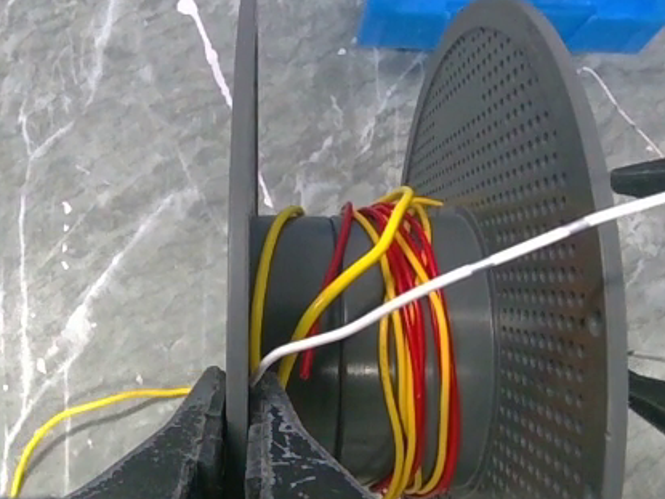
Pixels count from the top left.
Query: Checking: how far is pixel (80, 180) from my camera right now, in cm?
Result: The distance from the camera to pixel (80, 180) is 35.8 centimeters.
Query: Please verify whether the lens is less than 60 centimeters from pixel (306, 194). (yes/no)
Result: Yes.
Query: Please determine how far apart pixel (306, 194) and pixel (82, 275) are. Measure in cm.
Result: As the crow flies, pixel (306, 194) to pixel (82, 275) is 12.4 centimeters.
